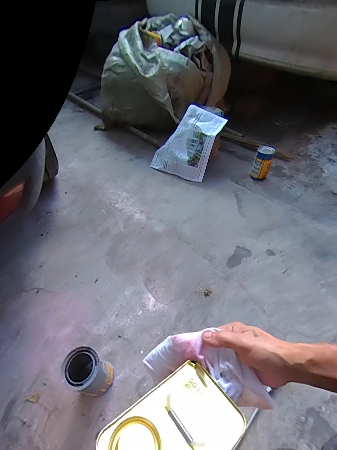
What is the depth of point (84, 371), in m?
0.448
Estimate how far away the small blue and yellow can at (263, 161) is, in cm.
99.5
